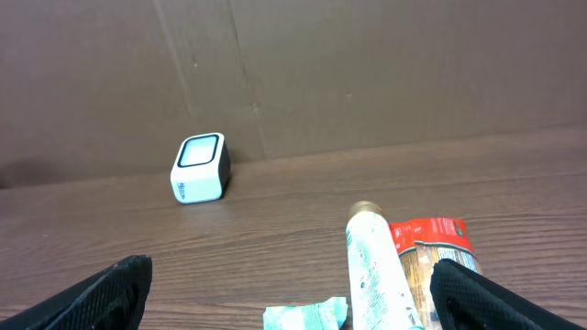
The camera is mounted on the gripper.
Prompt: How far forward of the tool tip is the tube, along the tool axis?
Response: ~13.6cm

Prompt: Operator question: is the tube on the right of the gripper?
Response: yep

